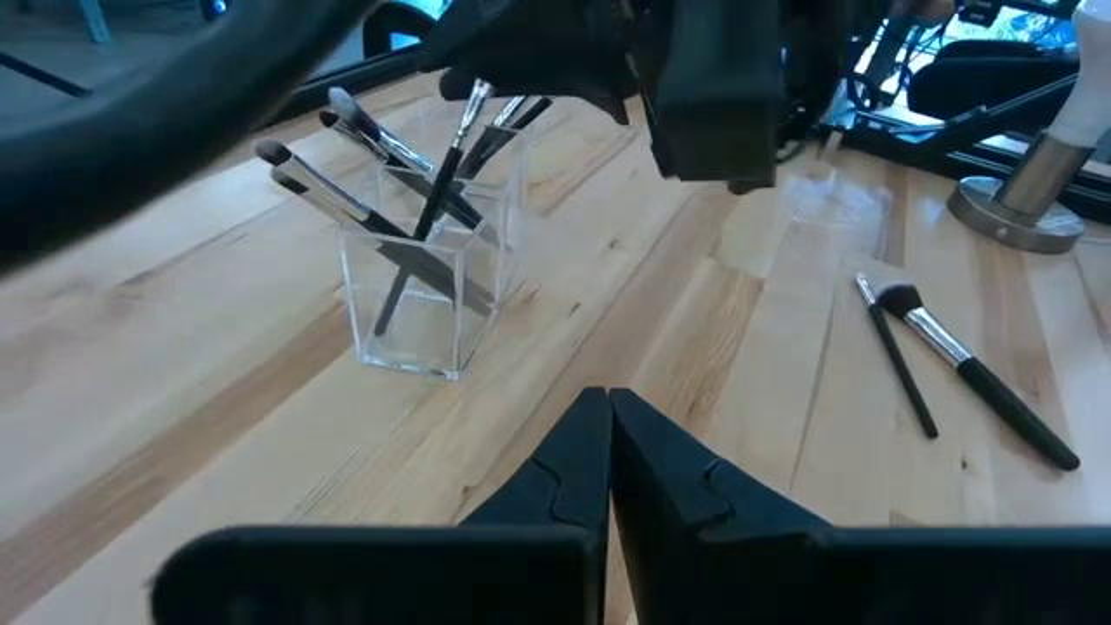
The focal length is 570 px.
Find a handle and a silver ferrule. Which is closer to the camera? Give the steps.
Handle: pixel (990, 388), depth ≈ 31.1 cm
Silver ferrule: pixel (927, 327), depth ≈ 34.9 cm
Depths: 31.1 < 34.9
Closer: handle
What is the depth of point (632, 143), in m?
0.519
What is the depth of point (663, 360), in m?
0.309
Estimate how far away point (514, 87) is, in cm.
23.5
